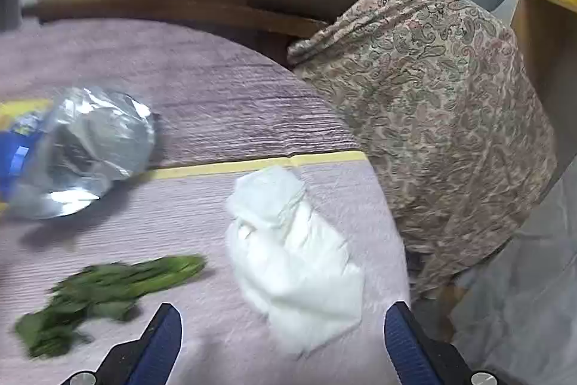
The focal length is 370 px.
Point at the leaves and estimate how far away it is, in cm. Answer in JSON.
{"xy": [102, 293], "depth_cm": 14.9}
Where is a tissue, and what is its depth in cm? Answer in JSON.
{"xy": [293, 252], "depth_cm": 16.4}
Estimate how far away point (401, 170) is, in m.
0.706
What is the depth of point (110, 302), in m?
0.148
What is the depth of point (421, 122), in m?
0.641
